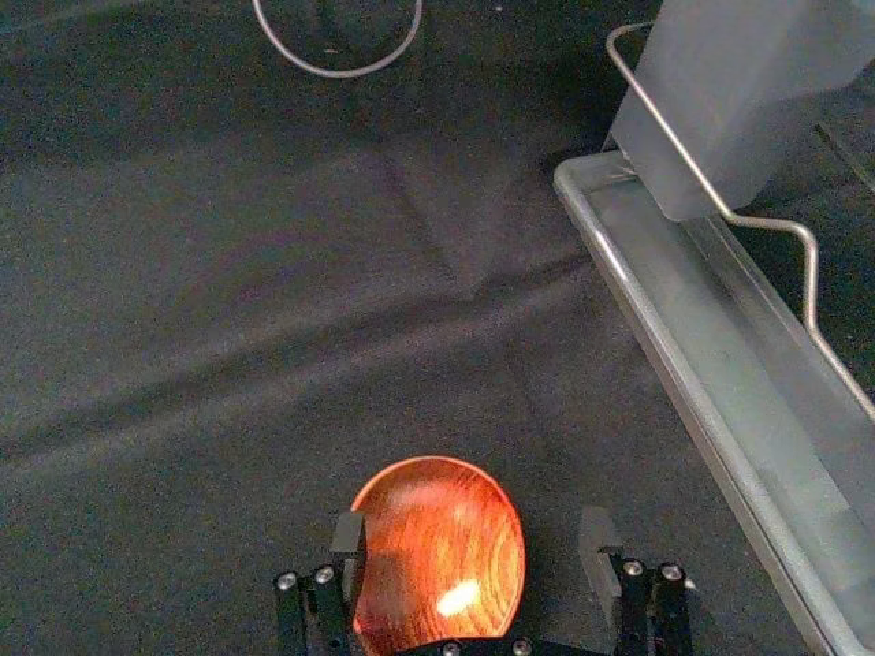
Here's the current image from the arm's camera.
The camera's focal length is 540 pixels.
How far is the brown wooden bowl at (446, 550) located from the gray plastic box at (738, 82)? ~184 mm
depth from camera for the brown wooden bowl ~189 mm
